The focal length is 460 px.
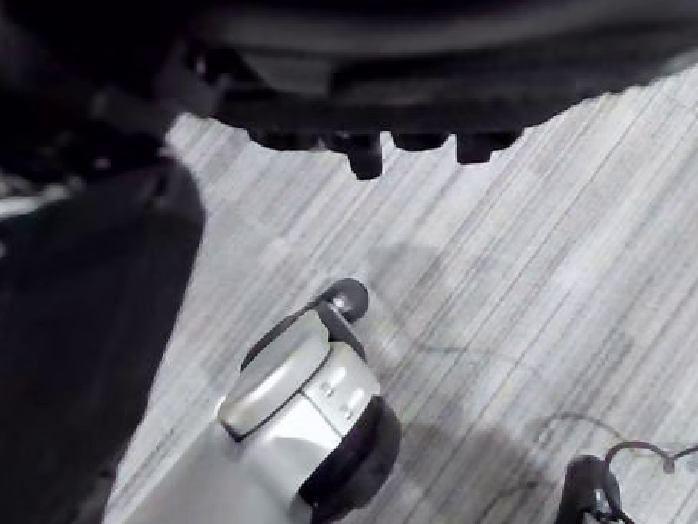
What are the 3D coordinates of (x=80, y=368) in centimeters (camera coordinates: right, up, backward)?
(-6.0, -2.4, -10.4)

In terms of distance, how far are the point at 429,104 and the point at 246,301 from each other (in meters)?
0.61

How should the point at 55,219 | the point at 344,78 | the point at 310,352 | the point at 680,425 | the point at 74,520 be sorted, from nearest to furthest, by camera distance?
the point at 344,78
the point at 55,219
the point at 74,520
the point at 310,352
the point at 680,425

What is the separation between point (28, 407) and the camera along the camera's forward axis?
97mm

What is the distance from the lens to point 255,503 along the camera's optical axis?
9.54 inches

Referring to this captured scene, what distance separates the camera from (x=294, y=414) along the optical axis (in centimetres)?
27.1

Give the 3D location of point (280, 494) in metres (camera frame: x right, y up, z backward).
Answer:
(-0.037, -0.124, -0.257)

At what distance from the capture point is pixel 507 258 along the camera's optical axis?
2.065ft

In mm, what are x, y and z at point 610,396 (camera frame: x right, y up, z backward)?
(338, -173, -621)

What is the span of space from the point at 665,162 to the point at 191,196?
696 millimetres

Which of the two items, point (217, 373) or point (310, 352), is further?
point (217, 373)

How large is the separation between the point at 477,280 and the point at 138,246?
0.57 m

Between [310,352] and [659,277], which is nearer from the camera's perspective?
[310,352]

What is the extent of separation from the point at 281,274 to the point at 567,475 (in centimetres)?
43.4

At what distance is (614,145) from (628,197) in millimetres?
72

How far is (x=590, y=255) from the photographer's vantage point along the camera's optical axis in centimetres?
62.2

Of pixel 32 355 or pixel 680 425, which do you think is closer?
pixel 32 355

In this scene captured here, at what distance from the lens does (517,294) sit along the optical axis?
0.63 m

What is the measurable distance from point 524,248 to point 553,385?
183 mm

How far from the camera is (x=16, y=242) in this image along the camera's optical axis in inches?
3.22

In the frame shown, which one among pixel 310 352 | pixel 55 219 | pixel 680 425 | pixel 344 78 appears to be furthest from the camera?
pixel 680 425

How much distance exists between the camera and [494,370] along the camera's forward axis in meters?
0.63

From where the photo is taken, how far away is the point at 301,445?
26.8 centimetres
